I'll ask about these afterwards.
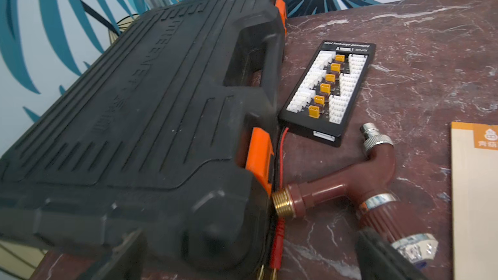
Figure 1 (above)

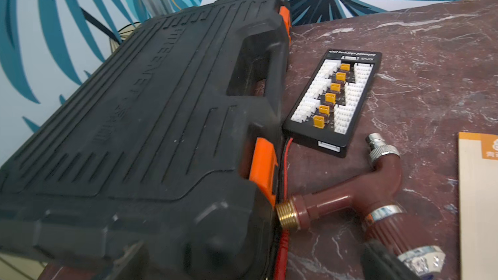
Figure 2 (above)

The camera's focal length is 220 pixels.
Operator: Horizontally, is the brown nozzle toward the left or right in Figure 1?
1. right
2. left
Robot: 1.
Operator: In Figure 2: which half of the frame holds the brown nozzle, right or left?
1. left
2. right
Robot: 2.
